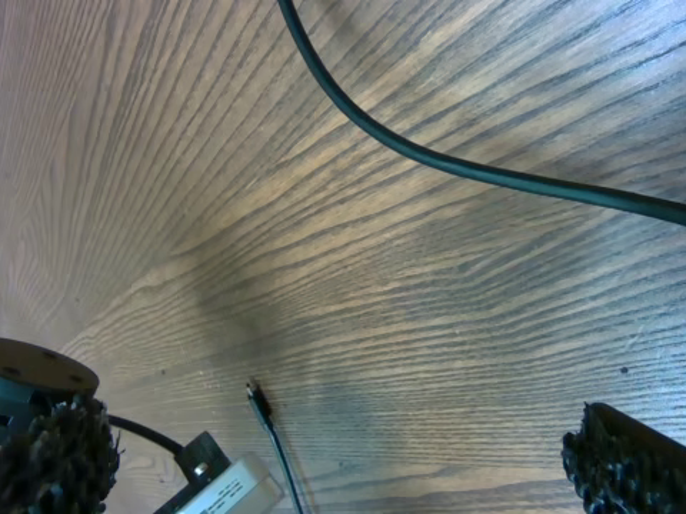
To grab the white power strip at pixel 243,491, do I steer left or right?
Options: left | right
left
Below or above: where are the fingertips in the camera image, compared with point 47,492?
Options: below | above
above
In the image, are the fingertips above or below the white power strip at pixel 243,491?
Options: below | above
above
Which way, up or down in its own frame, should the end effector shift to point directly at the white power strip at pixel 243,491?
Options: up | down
down
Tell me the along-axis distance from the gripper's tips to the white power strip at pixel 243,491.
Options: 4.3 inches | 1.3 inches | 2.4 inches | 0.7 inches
2.4 inches
